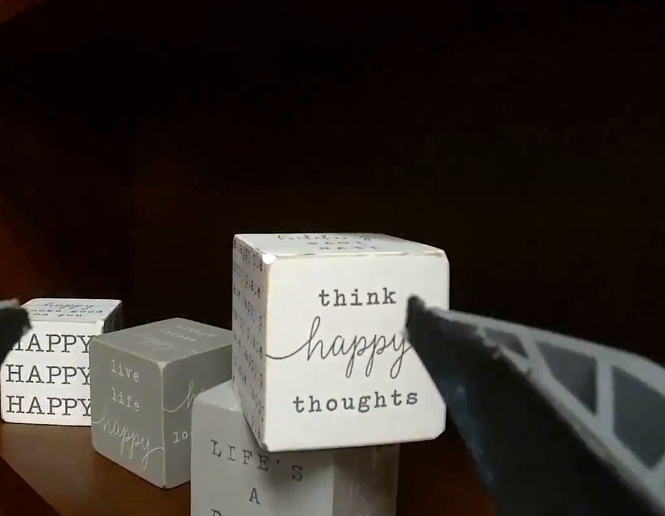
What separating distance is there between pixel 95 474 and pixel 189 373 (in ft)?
0.282

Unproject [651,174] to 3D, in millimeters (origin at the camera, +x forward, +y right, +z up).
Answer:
(395, 196, 48)

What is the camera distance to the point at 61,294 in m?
0.728

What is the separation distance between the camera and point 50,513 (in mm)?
326

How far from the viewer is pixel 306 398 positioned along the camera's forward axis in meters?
0.250

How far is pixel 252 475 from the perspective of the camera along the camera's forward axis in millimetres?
290

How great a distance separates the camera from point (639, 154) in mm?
397

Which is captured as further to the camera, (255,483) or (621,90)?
(621,90)

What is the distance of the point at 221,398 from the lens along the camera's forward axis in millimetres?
301

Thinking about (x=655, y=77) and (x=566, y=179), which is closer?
(x=655, y=77)

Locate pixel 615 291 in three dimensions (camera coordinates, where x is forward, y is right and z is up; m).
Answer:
(0.418, 0.180, -0.022)

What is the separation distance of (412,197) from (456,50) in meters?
0.120

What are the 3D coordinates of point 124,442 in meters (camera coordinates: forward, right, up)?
(0.380, -0.124, -0.115)

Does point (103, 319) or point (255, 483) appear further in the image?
point (103, 319)

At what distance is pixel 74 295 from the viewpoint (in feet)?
2.434

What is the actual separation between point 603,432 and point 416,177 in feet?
1.425

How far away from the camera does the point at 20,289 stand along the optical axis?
685 millimetres

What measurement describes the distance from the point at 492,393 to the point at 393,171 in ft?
1.402

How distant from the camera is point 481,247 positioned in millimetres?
478

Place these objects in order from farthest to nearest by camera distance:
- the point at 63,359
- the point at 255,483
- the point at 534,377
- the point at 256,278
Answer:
the point at 63,359 > the point at 255,483 > the point at 256,278 > the point at 534,377

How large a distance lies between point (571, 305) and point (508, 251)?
0.055m

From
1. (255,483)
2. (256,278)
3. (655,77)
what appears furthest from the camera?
(655,77)

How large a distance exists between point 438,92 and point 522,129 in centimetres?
7.3
